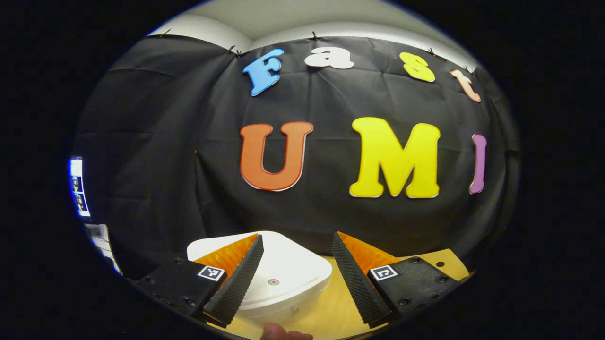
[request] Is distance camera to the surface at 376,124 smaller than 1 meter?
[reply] Yes
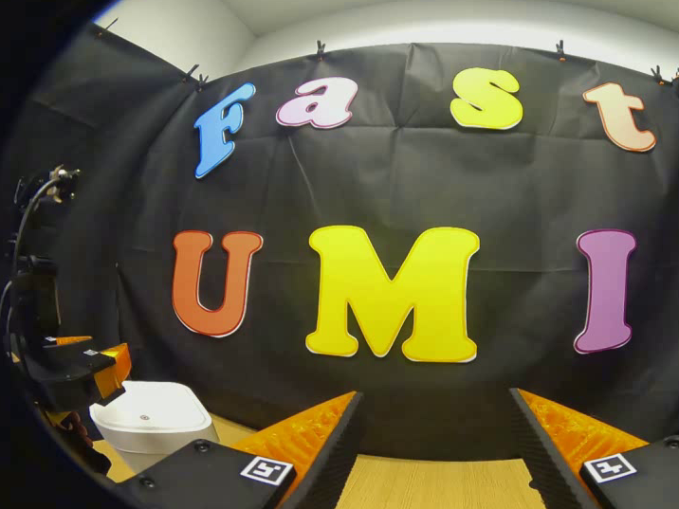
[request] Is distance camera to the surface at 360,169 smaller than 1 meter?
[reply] Yes
